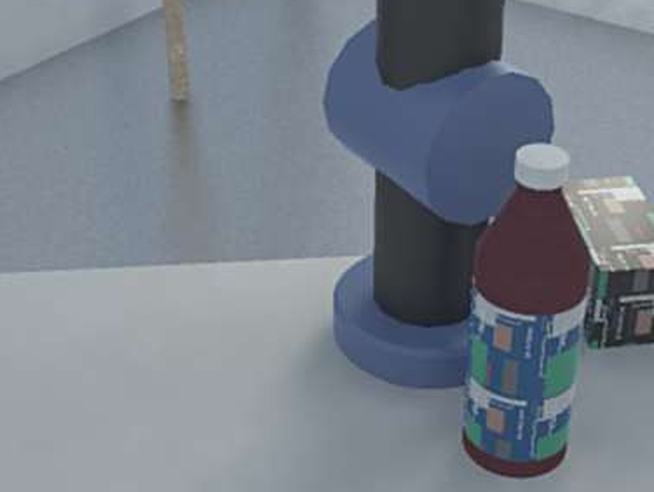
1. Could you check which is nearer to the camera, the spot at pixel (461,39) or the box at (626,266)?
The spot at pixel (461,39).
2. How far from the camera would you say the bottle at (525,323) is (metres)?
0.720 m.
3. Quick one: depth of the spot at pixel (297,211) (metres)?
2.729 m.
4. Looking at this photo, is the spot at pixel (389,276) or the spot at pixel (438,116) farther from where the picture was taken?
The spot at pixel (389,276).
